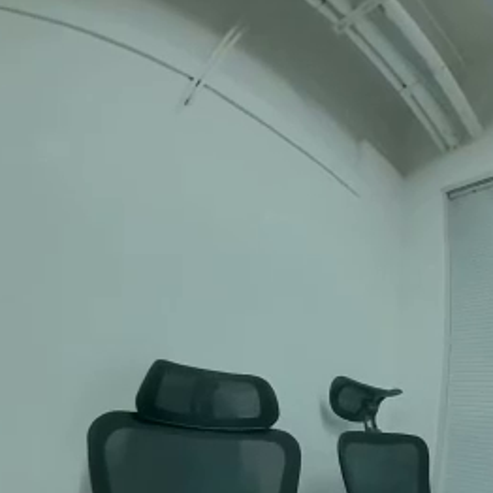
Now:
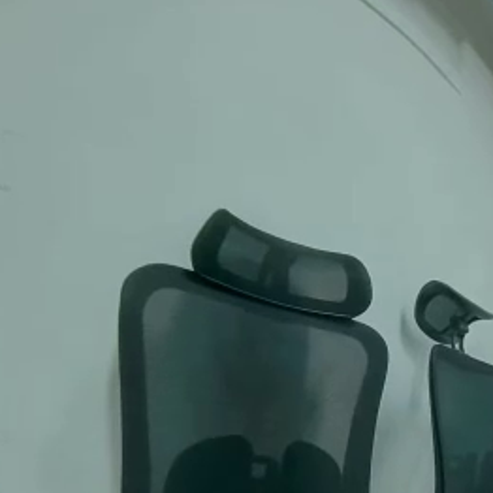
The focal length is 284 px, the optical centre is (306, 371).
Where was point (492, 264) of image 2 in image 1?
[400, 340]
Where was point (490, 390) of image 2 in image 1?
[406, 456]
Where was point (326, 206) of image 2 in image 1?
[243, 330]
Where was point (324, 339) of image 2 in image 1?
[248, 446]
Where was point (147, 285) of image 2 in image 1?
[106, 428]
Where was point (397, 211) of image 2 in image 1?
[306, 320]
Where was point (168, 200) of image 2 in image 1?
[114, 347]
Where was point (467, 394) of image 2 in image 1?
[384, 464]
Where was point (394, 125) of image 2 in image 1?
[297, 245]
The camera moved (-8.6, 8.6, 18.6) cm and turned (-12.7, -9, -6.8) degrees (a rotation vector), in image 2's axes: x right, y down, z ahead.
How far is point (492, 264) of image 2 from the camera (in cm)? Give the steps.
Match in image 1: (400, 340)
Lens distortion: too large to triangulate
Depth by eye ~ 110.6 cm
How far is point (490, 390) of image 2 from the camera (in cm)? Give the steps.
Match in image 1: (406, 456)
Lens distortion: too large to triangulate
Depth by eye ~ 82.9 cm
